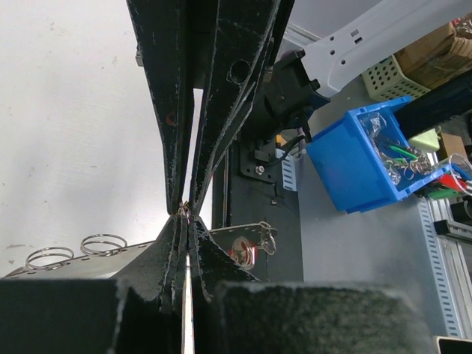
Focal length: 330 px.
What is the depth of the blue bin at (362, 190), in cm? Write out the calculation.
Physical size ≈ 15.2 cm
Edges: (350, 110), (399, 200)
Size in pixels = √((399 - 350)² + (200 - 110)²) = 102 px
Depth = focal length · physical size / size in pixels = 330 · 15.2 / 102 = 49.2 cm
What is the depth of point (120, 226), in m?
0.397
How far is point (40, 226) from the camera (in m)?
0.359
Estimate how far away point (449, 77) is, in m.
0.649
